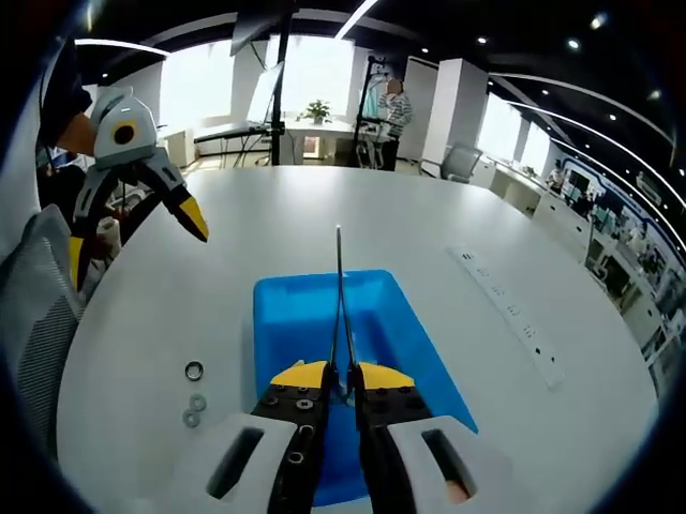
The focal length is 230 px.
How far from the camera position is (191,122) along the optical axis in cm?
290.7

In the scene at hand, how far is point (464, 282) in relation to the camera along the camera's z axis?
29.4 centimetres

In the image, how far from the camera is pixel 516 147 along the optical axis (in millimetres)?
3717

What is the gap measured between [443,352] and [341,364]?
0.338 ft

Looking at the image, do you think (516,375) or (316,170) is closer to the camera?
(516,375)

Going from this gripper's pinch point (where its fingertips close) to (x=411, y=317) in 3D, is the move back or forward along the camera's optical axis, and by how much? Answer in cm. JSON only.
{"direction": "forward", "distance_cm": 4.5}

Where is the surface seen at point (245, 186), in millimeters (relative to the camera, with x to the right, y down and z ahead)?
(-231, -177, 477)

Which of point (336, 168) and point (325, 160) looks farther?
point (325, 160)

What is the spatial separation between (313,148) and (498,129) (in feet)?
13.174

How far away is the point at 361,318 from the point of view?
22.2 centimetres

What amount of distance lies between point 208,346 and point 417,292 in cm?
23.8

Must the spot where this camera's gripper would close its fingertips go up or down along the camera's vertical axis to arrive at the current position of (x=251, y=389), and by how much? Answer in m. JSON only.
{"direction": "down", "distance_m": 0.040}

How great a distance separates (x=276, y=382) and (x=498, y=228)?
24.12 inches

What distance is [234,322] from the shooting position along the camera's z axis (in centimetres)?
19.8

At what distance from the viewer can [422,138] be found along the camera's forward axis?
3.852 meters

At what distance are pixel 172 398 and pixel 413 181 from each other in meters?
0.757

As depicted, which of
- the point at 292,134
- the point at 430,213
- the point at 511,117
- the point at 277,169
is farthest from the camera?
the point at 511,117

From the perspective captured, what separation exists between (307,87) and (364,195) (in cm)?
389.1

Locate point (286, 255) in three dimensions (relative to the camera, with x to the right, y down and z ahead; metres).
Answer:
(-0.076, -0.009, 0.294)

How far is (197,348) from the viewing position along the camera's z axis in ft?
0.546

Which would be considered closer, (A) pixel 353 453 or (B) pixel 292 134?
(A) pixel 353 453

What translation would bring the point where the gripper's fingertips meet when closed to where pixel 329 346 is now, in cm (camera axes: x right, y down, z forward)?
(-1.7, 1.4, 6.9)

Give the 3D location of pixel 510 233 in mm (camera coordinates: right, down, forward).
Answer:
(441, -75, 480)

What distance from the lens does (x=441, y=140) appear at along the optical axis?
3.384 meters

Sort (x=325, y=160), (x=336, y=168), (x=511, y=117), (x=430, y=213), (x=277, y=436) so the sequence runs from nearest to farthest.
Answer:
(x=277, y=436)
(x=430, y=213)
(x=336, y=168)
(x=325, y=160)
(x=511, y=117)

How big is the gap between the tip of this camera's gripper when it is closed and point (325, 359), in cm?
6.5

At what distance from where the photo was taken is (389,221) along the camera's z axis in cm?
41.1
